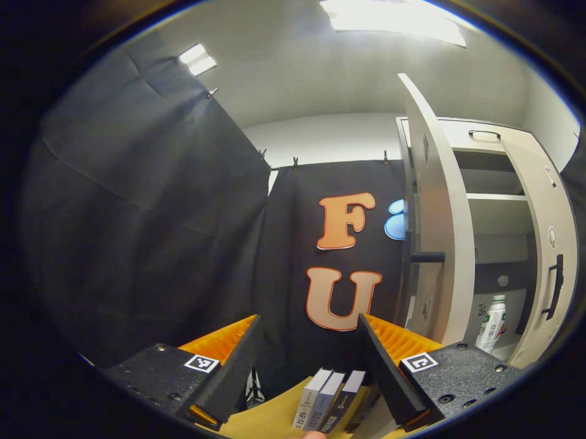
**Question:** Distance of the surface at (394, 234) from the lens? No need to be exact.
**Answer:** 77 centimetres

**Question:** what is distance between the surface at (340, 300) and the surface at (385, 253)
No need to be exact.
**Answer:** 30 centimetres

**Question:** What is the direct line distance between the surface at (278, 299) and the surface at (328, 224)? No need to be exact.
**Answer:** 47 centimetres

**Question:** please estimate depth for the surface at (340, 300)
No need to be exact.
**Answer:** 75 centimetres

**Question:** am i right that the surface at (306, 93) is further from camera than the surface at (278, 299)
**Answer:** yes

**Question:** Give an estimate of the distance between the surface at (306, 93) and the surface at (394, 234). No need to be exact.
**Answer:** 195 centimetres

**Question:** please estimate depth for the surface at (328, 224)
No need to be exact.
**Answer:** 93 centimetres

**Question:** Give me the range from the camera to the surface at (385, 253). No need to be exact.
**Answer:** 75 centimetres

